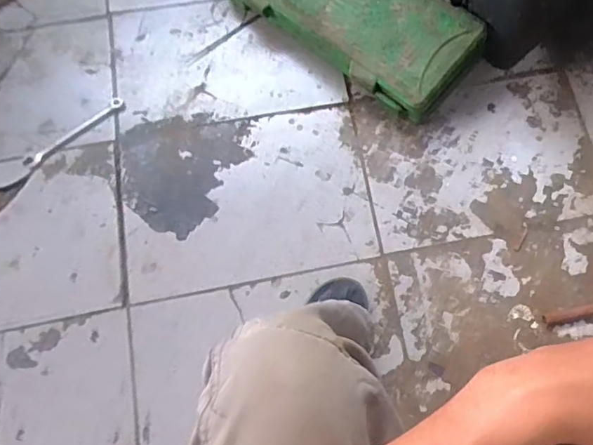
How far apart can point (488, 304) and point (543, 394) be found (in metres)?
0.593

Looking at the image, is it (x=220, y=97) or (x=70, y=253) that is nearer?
(x=70, y=253)

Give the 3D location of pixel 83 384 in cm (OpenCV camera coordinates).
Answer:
(-30.0, 24.3, 83.7)

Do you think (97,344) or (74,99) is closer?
(97,344)

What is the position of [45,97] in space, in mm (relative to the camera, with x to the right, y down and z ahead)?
(-417, -208, 1083)

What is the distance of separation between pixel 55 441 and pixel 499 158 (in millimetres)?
811

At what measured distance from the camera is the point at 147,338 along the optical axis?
849 millimetres

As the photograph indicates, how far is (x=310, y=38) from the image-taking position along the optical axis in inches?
38.50

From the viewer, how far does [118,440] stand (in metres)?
0.795

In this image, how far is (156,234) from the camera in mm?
927

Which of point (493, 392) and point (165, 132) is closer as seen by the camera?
point (493, 392)

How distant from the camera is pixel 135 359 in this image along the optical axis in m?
0.840

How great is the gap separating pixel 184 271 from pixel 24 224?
0.263m

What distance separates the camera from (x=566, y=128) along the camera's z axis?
0.884 metres

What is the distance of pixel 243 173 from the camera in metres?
0.956

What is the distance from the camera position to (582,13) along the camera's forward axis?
935 mm

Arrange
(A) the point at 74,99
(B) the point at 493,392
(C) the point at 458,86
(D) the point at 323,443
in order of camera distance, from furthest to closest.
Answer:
(A) the point at 74,99, (C) the point at 458,86, (D) the point at 323,443, (B) the point at 493,392

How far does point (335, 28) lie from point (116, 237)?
0.499m

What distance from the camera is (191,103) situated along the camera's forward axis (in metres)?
1.020

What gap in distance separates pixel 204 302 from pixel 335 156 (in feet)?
1.065

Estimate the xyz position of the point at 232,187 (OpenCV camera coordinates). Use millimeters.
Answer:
(-96, -53, 953)

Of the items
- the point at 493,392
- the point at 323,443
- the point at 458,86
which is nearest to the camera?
the point at 493,392

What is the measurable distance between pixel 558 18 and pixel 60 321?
3.198 ft
